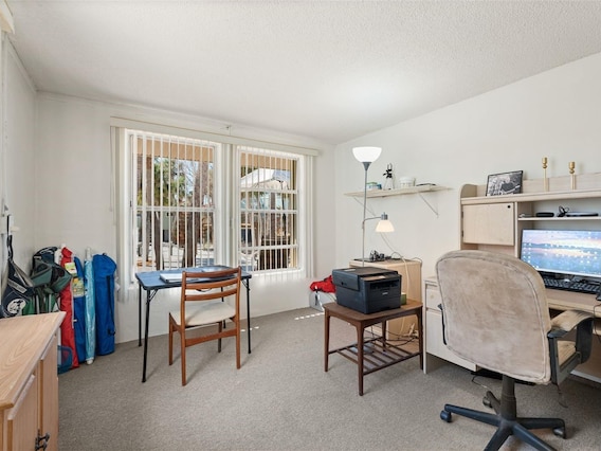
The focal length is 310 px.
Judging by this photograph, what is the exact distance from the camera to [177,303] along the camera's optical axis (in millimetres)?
3616

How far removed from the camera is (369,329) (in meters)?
3.57

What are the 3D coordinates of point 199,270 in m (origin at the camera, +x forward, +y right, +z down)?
(2.96, -0.95, 0.42)

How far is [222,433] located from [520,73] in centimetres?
348

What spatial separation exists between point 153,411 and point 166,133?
8.90 ft

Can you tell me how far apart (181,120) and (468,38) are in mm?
3009

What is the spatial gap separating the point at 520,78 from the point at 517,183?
928 millimetres

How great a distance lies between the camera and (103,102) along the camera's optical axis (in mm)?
3284

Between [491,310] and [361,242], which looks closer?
[491,310]

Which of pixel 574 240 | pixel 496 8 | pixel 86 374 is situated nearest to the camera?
pixel 496 8

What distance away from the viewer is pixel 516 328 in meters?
1.44

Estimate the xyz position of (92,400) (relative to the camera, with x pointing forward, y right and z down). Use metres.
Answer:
(2.20, -1.43, 1.21)

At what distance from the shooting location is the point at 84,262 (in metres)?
3.08

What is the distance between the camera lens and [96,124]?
325cm

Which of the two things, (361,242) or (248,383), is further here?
(361,242)

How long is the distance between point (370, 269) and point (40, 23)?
2838 millimetres

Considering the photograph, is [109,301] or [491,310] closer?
[491,310]

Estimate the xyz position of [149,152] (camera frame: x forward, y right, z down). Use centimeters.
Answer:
(349, -166, -80)

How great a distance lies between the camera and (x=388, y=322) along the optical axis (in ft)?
10.7

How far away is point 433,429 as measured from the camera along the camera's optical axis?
180cm

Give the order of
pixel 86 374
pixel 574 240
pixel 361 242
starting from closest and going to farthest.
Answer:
pixel 574 240 → pixel 86 374 → pixel 361 242

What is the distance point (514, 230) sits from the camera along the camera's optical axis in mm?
2397

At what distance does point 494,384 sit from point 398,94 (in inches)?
104
